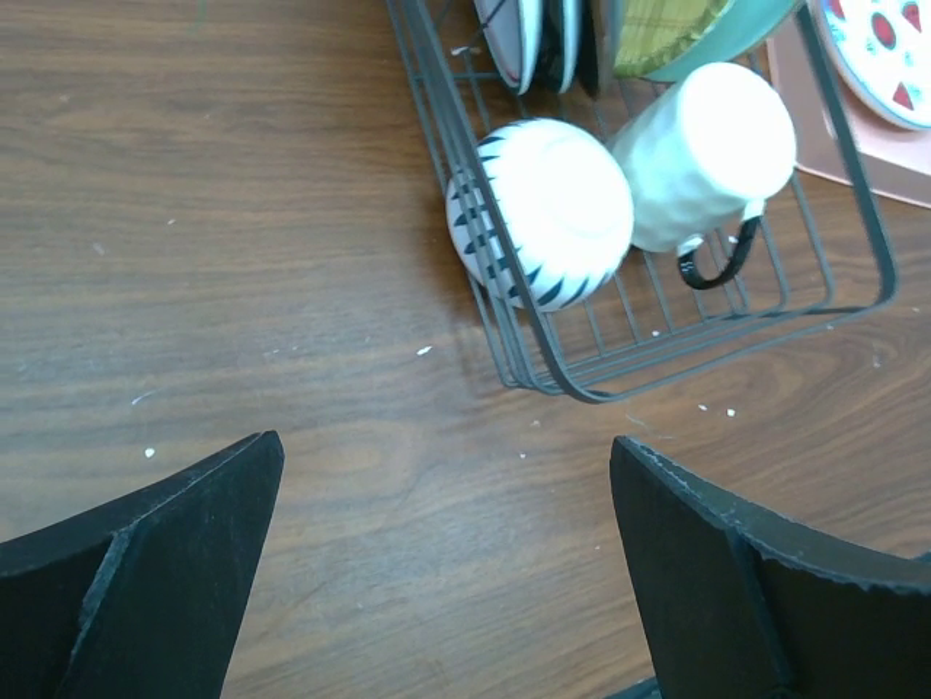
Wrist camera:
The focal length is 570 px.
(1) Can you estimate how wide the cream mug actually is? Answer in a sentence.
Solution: I'd put it at 8.8 centimeters.
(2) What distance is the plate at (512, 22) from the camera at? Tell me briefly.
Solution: About 29.3 centimeters.
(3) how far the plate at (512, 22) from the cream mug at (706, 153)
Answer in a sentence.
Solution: The distance is about 12.3 centimeters.
